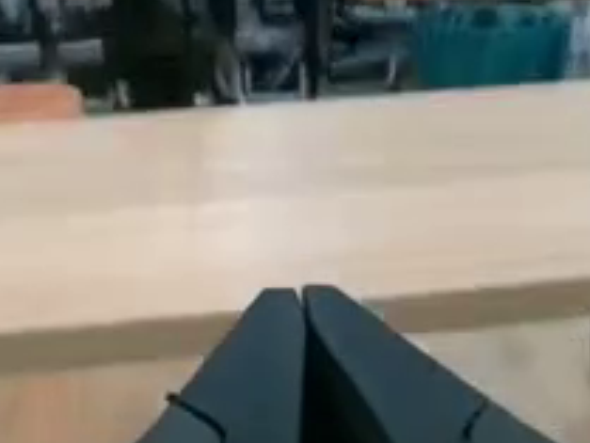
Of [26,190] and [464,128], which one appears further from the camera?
[464,128]

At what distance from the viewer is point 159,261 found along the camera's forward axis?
24.9 centimetres

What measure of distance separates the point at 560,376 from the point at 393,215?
23.4cm

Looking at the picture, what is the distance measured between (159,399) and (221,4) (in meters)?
0.25

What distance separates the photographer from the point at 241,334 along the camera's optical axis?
9.0 cm

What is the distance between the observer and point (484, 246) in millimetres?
254

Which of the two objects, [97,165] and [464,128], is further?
[464,128]

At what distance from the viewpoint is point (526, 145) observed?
1.122ft

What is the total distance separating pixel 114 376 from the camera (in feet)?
1.55

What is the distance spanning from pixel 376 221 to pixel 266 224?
0.03 metres

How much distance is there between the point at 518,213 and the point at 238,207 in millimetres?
84

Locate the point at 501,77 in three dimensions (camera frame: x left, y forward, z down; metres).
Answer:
(-0.113, 0.513, -0.080)

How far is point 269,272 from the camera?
9.45 inches

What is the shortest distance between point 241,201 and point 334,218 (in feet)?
0.11

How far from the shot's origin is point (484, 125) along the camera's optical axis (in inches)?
14.68

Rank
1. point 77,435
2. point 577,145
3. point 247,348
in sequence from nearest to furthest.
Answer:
point 247,348
point 577,145
point 77,435

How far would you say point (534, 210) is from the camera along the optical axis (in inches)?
10.99

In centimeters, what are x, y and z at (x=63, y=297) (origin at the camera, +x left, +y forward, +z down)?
(5.9, 22.7, 1.9)

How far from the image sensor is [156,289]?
232 mm

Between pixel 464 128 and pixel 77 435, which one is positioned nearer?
pixel 464 128

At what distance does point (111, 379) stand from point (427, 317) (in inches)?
10.88

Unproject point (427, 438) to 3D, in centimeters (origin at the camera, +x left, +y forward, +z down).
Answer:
(-1.0, 7.0, 1.6)

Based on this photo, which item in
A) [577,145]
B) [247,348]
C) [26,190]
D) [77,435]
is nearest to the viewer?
[247,348]
